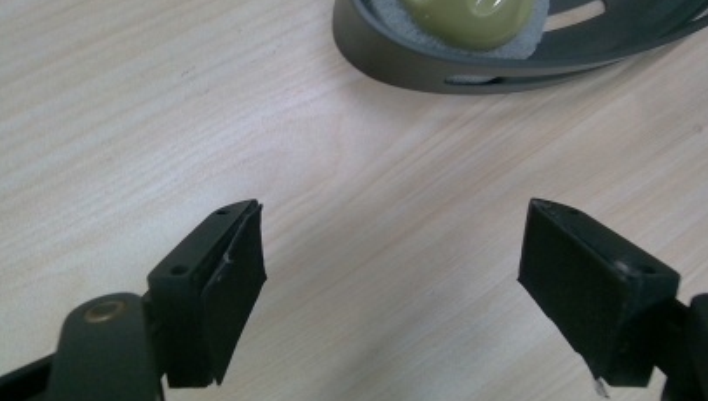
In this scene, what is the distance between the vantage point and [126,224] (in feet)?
0.508

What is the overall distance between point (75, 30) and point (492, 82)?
17.6cm

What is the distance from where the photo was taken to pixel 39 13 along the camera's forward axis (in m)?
0.149

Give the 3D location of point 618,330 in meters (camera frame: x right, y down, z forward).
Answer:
(0.047, 0.023, 0.067)

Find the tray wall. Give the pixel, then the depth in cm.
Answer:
[396,63], 14.9 cm

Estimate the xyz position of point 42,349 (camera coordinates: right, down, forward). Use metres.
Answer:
(-0.124, 0.059, 0.150)

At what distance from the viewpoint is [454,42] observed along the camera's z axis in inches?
5.80

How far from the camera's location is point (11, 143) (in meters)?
0.148

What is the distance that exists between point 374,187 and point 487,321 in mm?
86

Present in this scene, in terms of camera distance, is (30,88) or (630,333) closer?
(630,333)

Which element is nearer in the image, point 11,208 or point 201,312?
point 201,312

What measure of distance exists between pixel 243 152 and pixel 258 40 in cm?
4.9

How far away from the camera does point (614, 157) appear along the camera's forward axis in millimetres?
196

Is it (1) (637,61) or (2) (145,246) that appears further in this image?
(1) (637,61)

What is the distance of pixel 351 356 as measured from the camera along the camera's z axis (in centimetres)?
17.2

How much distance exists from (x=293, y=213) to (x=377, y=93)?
0.067 m

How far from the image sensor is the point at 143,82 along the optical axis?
0.512ft

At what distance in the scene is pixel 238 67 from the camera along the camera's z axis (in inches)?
6.39
